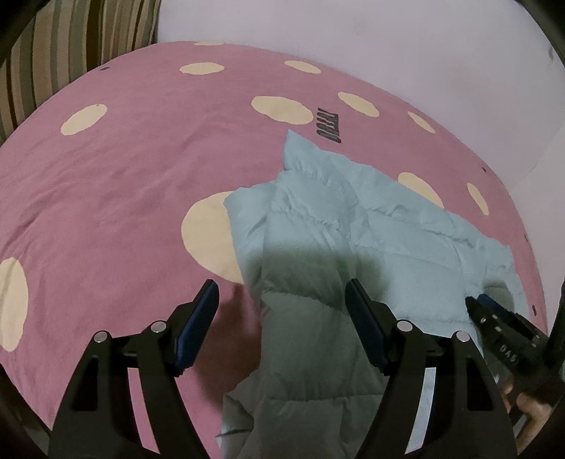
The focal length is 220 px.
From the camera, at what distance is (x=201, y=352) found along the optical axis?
12.8 centimetres

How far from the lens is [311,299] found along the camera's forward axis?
13.3 cm

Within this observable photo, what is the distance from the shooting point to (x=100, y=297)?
12.2 centimetres

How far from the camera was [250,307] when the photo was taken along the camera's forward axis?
0.16 meters

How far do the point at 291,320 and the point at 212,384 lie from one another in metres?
0.07

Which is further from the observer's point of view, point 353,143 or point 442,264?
point 353,143

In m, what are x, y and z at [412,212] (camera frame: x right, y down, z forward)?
(0.151, -0.020, 0.221)

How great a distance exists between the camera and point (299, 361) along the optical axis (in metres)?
0.11

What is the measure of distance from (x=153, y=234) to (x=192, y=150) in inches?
4.73

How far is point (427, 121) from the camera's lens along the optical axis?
1.826ft

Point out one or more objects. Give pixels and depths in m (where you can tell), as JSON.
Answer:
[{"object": "bedspread", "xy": [124, 177], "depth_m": 0.190}, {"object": "jacket", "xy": [353, 226], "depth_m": 0.190}, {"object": "striped cushion", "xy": [71, 42]}, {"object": "pale wall", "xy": [388, 46]}]

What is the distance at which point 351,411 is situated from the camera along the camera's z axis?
0.320 feet

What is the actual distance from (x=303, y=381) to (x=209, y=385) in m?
0.07

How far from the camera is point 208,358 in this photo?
0.13m

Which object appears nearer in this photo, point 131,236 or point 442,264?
point 131,236

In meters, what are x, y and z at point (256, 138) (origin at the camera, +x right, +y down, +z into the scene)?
(-0.033, -0.120, 0.271)

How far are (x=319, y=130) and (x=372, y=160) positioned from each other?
0.10m

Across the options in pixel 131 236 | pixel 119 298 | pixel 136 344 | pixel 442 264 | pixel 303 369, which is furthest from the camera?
pixel 442 264
